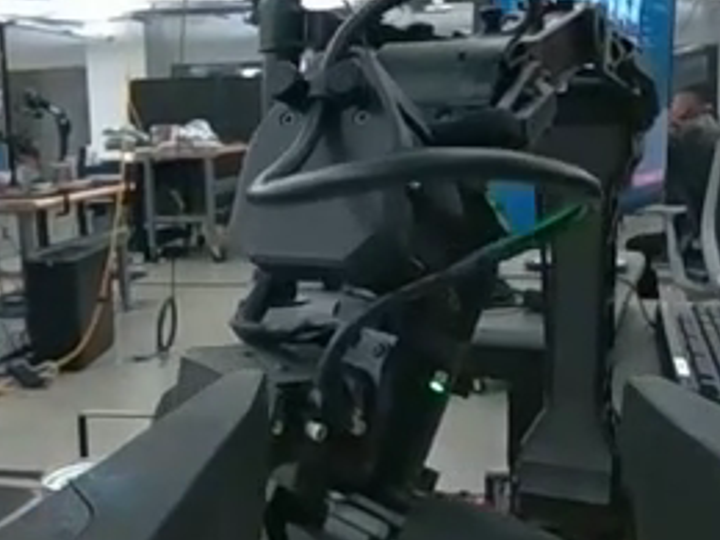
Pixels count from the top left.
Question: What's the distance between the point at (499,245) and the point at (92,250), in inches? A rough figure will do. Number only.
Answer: 179

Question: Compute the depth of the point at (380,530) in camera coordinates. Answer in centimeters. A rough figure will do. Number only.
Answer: 32

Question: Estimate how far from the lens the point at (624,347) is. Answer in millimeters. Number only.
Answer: 1163

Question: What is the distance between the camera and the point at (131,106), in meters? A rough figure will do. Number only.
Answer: 5.66

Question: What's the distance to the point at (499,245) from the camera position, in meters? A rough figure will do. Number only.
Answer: 0.36

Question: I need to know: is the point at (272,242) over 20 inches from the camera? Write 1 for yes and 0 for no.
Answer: 0

